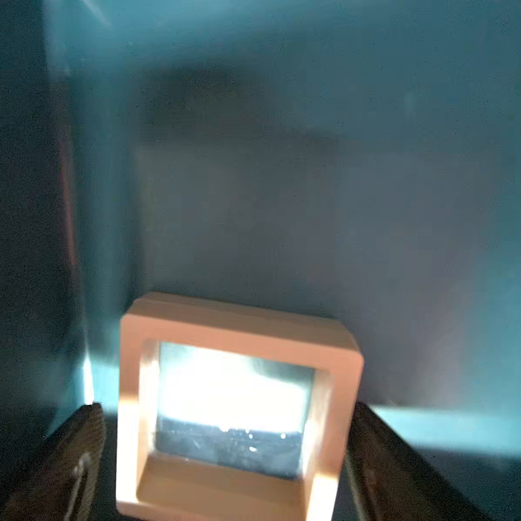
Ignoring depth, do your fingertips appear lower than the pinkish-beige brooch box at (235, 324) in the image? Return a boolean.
True.

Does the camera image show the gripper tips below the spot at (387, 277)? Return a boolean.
True.

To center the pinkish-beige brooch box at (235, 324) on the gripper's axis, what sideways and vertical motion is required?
Move the gripper 0.2in to the right and 1.2in up.

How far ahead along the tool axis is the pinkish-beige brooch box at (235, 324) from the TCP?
The pinkish-beige brooch box at (235, 324) is 0.3in ahead.

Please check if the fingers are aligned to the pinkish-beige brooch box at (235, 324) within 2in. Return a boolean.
true

